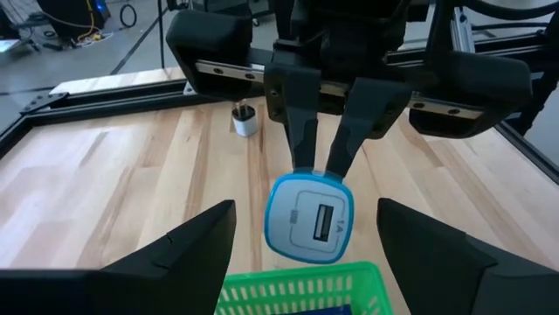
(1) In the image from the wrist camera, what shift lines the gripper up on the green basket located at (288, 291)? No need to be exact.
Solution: left 1cm, then down 11cm
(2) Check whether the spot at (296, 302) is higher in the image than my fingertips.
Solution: no
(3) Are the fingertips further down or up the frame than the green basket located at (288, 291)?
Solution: up
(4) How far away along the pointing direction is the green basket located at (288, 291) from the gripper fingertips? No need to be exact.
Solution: 7cm
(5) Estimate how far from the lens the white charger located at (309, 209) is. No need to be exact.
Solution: 9cm
